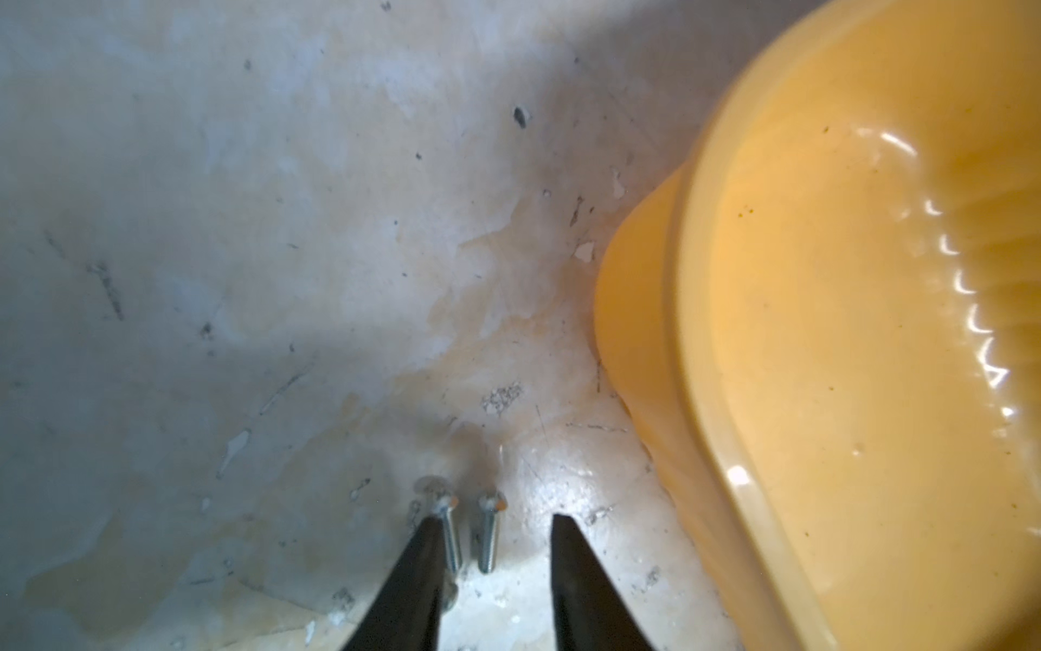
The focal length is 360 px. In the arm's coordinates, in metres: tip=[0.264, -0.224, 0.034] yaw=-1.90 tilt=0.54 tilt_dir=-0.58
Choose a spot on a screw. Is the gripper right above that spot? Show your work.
Screw: at (493, 503)
Spot straight below the gripper: (502, 496)
Offset right in the picture ≈ -0.003 m
Offset up in the picture ≈ -0.001 m
Picture right, in the arm's axes = (cos(yaw), sin(yaw)) = (cos(-1.90), sin(-1.90)) = (-0.323, -0.946)
Picture up, in the arm's axes = (-sin(yaw), cos(yaw)) = (0.946, -0.323)
Move = offset right × picture right + offset up × picture up = -0.003 × (-0.323, -0.946) + (-0.001) × (0.946, -0.323) = (0.000, 0.003) m
Goal = tip + move = (0.264, -0.224) + (0.000, 0.003) = (0.264, -0.221) m
Distance to move = √(0.000² + 0.003²) = 0.003 m
Lined up (within 0.02 m)? 0.003 < 0.02, so yes
